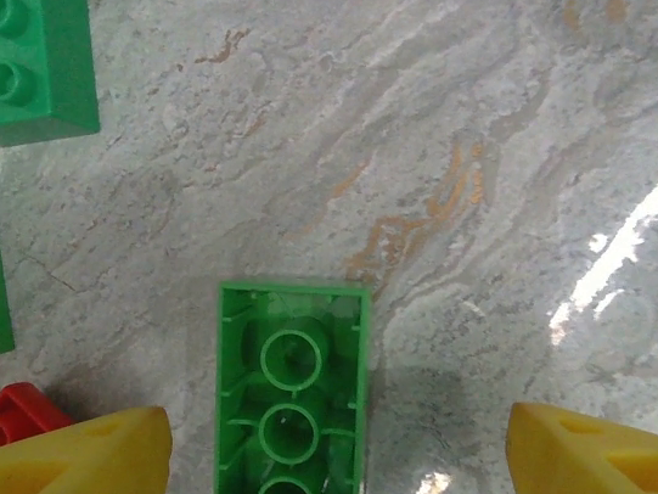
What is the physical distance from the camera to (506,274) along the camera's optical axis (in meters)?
0.113

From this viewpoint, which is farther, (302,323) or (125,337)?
(125,337)

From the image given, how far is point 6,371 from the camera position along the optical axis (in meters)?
0.135

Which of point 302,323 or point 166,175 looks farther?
point 166,175

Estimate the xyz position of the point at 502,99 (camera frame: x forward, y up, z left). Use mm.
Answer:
(112, 35, -41)

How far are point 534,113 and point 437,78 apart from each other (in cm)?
2.4

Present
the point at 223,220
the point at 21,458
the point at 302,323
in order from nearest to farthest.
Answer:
the point at 21,458, the point at 302,323, the point at 223,220

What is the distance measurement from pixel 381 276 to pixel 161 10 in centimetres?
9.1

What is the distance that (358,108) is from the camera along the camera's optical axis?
0.388 feet

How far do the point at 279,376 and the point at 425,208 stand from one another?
0.052 meters

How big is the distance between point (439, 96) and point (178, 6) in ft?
0.237

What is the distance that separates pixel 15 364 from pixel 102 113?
2.97 inches

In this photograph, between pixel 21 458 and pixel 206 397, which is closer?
pixel 21 458

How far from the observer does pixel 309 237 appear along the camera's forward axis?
0.121 meters

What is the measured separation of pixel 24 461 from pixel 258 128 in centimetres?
8.6

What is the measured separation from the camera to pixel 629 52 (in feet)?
0.353

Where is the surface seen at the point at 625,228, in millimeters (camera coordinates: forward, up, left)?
(109, 4, -68)

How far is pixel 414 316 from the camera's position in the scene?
11.7 centimetres

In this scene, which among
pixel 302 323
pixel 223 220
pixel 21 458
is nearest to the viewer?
pixel 21 458

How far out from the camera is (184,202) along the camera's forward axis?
126mm

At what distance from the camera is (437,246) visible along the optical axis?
116 millimetres

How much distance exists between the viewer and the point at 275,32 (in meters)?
0.121

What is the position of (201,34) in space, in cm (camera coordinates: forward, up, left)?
(12.4, 5.5, 3.3)
